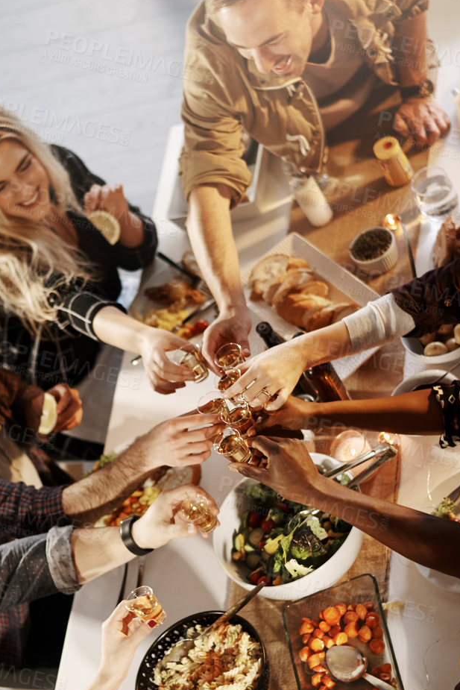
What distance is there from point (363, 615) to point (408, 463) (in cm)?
47

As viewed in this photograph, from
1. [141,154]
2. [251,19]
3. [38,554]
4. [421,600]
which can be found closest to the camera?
[421,600]

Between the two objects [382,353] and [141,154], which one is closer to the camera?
[382,353]

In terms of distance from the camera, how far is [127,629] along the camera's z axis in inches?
80.4

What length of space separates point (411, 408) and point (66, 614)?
1.36 metres

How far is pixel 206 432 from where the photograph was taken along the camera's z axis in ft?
7.46

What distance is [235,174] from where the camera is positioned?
9.67 feet

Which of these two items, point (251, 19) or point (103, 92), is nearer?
point (251, 19)

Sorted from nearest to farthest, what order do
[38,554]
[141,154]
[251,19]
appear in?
[38,554]
[251,19]
[141,154]

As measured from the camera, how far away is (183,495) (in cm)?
215

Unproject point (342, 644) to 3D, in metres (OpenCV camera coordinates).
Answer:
(0.25, 0.67, 1.88)

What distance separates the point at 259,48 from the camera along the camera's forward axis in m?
2.85

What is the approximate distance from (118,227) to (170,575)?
1357 millimetres

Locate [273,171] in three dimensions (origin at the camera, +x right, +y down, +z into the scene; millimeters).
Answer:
(148, -596, 3066)

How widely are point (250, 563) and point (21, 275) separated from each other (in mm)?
1394

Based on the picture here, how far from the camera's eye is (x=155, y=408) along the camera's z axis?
272cm

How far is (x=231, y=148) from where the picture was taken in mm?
2960

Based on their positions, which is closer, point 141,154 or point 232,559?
point 232,559

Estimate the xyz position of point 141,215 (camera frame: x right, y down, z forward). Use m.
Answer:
(-0.34, -0.49, 3.30)

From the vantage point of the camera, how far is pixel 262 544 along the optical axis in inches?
84.8

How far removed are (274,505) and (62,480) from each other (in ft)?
4.12

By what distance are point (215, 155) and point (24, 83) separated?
310cm

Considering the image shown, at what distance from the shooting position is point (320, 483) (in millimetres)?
2011
